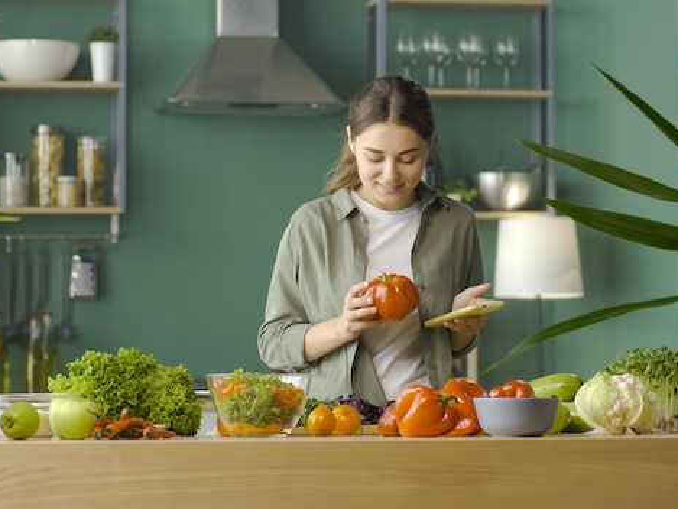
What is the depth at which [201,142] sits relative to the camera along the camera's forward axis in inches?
245

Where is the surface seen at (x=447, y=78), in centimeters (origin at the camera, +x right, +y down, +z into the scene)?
(46, -74, 634)

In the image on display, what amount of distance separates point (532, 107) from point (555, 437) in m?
4.44

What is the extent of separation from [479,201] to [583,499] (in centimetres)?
419

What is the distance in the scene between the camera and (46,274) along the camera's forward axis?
6.11 meters

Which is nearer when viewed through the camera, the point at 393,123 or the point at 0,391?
the point at 393,123

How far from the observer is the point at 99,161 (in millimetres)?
5961

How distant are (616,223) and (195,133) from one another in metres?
4.13

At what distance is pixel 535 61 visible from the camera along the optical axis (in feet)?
21.1

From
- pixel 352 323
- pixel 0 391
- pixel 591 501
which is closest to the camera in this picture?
pixel 591 501

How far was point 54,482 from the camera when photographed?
2.00 meters

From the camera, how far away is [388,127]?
2.94 metres

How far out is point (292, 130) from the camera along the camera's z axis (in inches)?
247

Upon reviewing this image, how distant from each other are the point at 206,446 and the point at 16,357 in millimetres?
4158

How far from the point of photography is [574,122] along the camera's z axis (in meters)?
6.34

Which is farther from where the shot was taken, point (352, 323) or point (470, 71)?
point (470, 71)

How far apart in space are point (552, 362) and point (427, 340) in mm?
3447

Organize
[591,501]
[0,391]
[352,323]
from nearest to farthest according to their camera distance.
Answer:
[591,501] < [352,323] < [0,391]

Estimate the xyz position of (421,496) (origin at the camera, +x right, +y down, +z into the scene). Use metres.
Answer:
(0.11, 0.33, 2.03)

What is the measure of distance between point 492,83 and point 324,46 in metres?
0.73

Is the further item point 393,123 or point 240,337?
point 240,337

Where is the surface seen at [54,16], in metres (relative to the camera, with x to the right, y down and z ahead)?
(-1.17, -0.97, 6.16)

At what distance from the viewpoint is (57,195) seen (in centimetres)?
594
